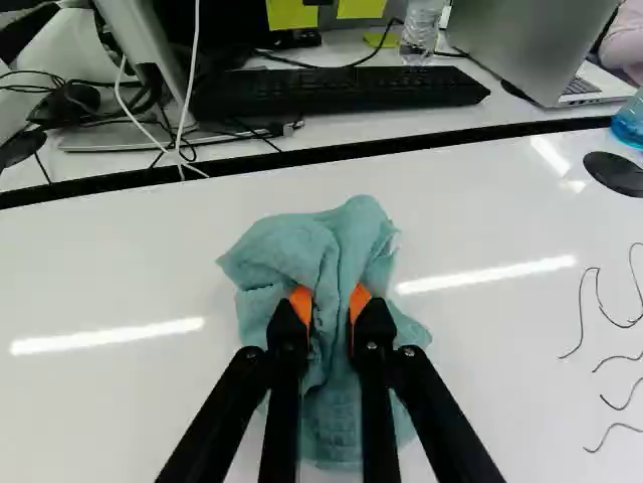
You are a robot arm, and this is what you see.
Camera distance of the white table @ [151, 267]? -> Depth: 22.9 cm.
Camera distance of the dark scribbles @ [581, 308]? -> Depth: 20.8 cm.
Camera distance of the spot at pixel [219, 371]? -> Depth: 18.1 cm.
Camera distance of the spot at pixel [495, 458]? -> Depth: 15.3 cm.
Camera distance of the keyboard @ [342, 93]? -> Depth: 34.7 cm.
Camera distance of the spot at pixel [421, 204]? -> Depth: 27.5 cm.
